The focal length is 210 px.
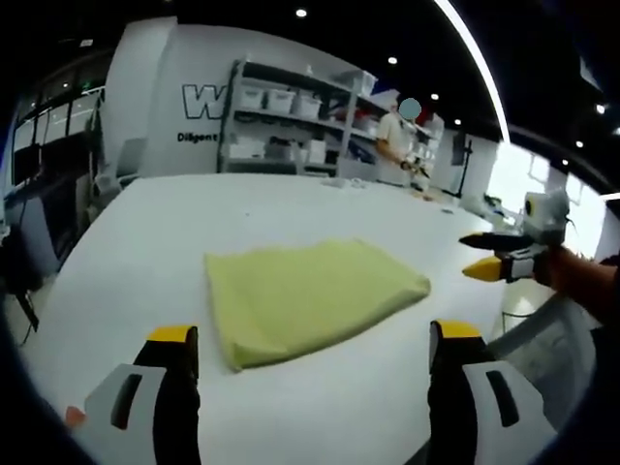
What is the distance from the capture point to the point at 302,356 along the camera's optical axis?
0.20 meters

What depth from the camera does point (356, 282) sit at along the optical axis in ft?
1.13

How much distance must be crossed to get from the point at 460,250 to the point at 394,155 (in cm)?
120.9

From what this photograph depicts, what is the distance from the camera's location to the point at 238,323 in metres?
0.21

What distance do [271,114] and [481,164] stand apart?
212.31 inches

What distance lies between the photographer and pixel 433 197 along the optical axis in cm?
159.3

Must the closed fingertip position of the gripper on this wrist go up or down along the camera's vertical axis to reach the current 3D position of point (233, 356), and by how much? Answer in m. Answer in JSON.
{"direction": "down", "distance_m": 0.073}

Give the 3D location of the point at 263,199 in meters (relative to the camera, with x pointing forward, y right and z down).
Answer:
(0.690, -0.175, -0.115)

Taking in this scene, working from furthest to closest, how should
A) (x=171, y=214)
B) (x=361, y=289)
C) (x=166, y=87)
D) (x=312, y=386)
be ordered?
(x=166, y=87), (x=171, y=214), (x=361, y=289), (x=312, y=386)

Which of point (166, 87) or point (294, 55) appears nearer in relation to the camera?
point (166, 87)

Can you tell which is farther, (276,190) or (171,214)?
(276,190)

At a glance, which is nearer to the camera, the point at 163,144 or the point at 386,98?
the point at 163,144

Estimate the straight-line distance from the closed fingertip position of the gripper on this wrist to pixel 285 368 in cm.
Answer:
11.4

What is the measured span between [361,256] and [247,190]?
1.746 ft

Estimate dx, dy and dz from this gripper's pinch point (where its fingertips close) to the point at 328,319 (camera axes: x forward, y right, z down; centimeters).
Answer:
(13.2, 2.1, 6.4)

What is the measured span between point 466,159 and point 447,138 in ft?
13.01

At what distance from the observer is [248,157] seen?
6.717 ft

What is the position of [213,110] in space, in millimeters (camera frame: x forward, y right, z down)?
(2007, -1254, -1507)

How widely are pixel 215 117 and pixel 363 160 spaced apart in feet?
8.61

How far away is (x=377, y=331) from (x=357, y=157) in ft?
12.01

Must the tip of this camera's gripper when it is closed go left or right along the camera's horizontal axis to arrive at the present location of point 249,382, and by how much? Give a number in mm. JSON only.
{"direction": "left", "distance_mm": 63}

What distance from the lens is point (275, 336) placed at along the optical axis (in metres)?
0.22

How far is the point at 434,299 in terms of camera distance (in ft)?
1.08

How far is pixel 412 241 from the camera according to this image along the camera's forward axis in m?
0.57

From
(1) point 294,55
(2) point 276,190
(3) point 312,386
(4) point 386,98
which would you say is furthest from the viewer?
(4) point 386,98

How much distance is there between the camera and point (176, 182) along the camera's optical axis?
0.73 m

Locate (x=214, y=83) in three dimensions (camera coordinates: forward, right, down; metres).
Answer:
(1.827, -1.237, -1.835)
